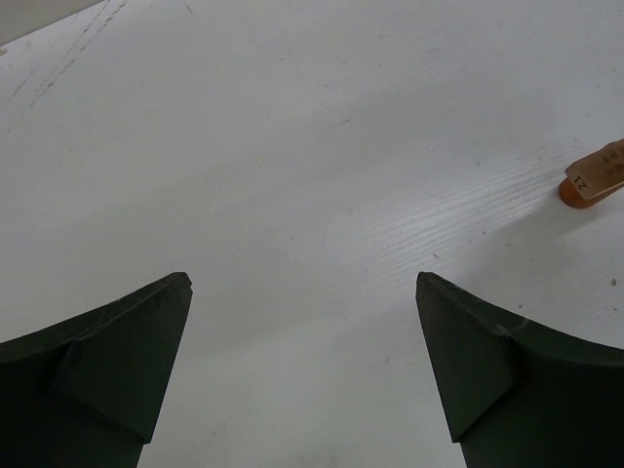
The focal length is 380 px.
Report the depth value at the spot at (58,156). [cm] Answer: 39.3 cm
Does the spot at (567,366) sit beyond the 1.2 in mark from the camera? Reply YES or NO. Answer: YES
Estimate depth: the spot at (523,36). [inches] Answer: 13.7 in
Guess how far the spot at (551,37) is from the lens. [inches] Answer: 13.5 in
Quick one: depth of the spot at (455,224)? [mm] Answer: 315 mm
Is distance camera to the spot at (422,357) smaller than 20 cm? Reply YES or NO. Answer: NO
